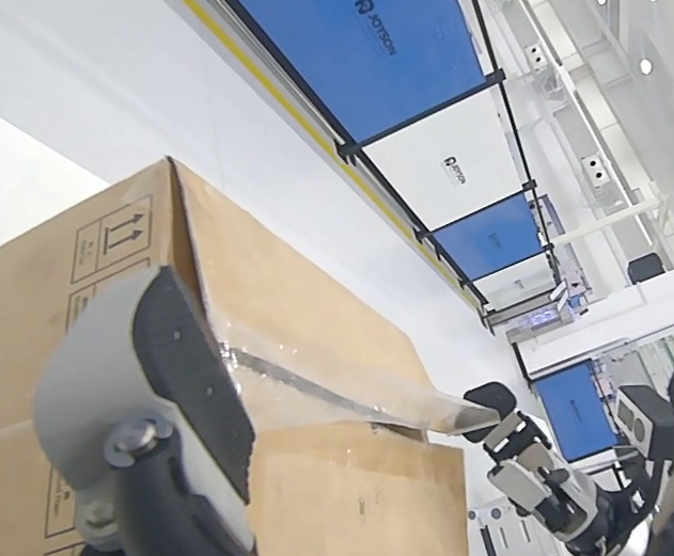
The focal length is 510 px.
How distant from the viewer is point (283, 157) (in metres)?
2.651

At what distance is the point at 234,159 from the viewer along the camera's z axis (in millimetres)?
2147

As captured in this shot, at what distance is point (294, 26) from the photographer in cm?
261.6

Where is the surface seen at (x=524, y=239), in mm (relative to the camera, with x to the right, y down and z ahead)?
(1947, -403, 5070)

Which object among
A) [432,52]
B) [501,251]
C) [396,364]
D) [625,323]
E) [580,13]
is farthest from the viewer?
[580,13]

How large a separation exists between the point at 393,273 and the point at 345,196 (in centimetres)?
69.2

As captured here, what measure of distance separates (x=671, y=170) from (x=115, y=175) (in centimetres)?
909.1

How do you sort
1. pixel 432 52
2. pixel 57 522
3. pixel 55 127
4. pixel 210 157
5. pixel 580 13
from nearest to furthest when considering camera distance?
1. pixel 57 522
2. pixel 55 127
3. pixel 210 157
4. pixel 432 52
5. pixel 580 13

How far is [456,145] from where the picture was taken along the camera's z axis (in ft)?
11.846

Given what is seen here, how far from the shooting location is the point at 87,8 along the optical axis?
1650 millimetres

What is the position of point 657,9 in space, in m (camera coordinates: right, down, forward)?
(5.492, -4.743, 7.858)

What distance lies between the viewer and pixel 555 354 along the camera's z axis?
7.292m

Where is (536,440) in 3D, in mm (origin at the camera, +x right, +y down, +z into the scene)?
(174, 144, 423)

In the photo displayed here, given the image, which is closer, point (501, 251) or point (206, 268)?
point (206, 268)

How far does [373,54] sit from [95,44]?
5.230 ft

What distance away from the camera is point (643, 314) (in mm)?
6791

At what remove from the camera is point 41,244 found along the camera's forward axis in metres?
0.308

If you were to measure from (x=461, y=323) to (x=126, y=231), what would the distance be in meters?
5.138

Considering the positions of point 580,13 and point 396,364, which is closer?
point 396,364

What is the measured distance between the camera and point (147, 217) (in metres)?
0.269

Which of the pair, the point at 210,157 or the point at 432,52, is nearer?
the point at 210,157

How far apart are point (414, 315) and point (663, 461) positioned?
11.315ft

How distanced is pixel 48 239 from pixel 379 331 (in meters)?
0.253
